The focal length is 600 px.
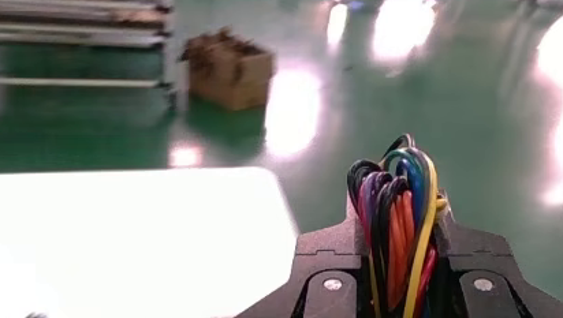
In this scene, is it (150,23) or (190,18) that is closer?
(150,23)

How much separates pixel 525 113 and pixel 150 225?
3142mm

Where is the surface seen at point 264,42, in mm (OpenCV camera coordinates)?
(-103, -787, 4199)

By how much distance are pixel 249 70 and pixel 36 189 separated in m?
2.068

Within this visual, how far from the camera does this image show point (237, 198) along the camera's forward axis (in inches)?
42.25

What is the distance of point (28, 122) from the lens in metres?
2.820

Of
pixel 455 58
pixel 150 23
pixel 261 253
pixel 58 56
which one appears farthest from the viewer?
pixel 455 58

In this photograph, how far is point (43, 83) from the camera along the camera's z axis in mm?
3182

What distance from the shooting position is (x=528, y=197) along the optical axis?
2.655m

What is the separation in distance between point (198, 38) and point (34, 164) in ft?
3.846

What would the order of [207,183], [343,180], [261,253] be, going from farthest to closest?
[343,180] → [207,183] → [261,253]

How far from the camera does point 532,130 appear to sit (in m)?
3.356

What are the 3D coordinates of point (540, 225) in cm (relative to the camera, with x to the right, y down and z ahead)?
(111.5, 28.7, 244.0)

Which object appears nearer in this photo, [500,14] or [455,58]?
[455,58]

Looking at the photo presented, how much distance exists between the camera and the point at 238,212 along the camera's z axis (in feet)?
3.397

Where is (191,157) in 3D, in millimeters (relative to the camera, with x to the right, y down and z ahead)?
(-381, -1, 2676)

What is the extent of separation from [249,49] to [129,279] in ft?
7.863

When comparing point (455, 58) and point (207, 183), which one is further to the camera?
point (455, 58)

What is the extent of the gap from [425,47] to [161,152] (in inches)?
102.71

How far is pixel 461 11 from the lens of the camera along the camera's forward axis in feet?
18.706

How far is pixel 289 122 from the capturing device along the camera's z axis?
310.5cm

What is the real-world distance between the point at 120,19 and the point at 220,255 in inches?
93.70

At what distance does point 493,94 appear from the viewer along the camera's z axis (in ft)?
12.493
